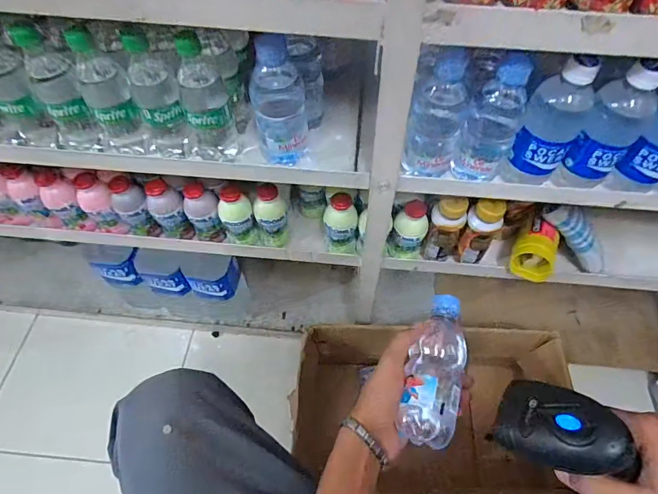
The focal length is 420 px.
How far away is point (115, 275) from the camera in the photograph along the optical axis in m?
0.881

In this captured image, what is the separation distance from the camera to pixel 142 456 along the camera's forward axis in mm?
402

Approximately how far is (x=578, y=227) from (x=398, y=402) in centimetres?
41.9

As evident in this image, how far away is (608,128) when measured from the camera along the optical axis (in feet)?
1.428

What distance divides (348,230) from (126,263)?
49.9 cm

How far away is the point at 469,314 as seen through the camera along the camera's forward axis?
3.610 ft

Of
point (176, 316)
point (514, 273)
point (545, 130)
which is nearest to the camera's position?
point (545, 130)

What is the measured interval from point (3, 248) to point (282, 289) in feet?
2.362

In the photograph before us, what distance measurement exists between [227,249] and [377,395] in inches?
16.44

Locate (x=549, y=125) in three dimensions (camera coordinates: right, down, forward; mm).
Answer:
(242, -133, 449)

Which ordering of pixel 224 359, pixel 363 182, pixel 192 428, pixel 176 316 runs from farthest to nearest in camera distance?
pixel 224 359, pixel 176 316, pixel 363 182, pixel 192 428

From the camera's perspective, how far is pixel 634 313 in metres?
1.037

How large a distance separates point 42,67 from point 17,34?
3.7cm

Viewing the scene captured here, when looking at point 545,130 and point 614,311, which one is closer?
point 545,130

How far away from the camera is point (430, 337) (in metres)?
0.456

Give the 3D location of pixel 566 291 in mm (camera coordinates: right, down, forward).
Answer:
(606, 113, 1045)

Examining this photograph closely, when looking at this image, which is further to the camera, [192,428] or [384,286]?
[384,286]

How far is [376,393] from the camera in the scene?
409 millimetres

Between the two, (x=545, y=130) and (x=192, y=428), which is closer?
(x=192, y=428)

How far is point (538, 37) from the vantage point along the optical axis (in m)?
0.356

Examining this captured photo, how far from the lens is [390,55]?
1.236 feet

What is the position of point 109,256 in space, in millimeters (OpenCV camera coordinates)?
(-441, 19, 856)

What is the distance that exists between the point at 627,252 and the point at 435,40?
1.953ft
